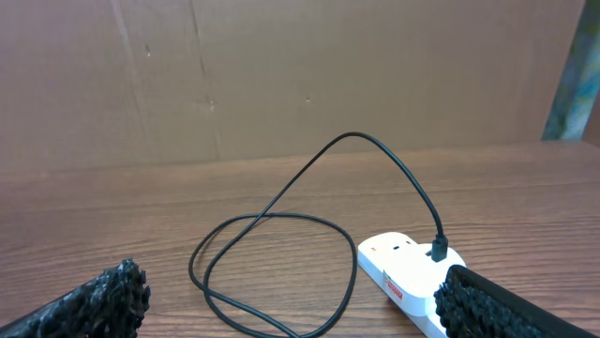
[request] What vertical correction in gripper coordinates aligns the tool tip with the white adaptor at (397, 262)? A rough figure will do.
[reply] Go 11cm down.
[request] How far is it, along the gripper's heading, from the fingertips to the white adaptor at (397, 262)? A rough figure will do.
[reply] The white adaptor at (397, 262): 13cm.
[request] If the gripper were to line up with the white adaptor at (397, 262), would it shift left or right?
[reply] right
